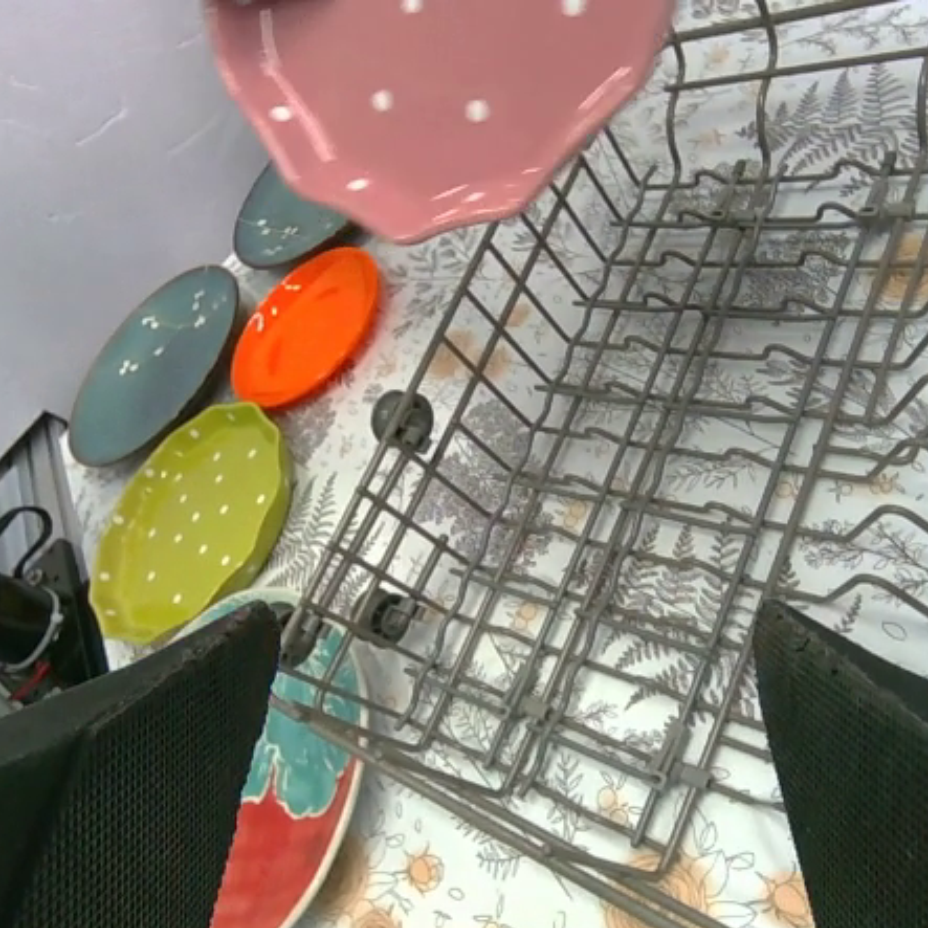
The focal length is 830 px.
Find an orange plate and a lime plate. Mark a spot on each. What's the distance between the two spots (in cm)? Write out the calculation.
Orange plate: pixel (317, 315), depth ≈ 65.7 cm
Lime plate: pixel (200, 514), depth ≈ 61.2 cm
Difference across the image ≈ 17.6 cm
Depth difference = 65.7 − 61.2 = 4.5 cm
Straight-line distance = √(difference across the image² + depth difference²) = √(17.6² + 4.5²) = 18.2 cm
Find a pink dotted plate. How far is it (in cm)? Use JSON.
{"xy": [420, 116], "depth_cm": 27.2}
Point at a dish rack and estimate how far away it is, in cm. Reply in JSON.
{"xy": [838, 367], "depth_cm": 38.9}
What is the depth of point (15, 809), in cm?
7.2
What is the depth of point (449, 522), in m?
0.483
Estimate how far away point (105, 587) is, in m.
0.618
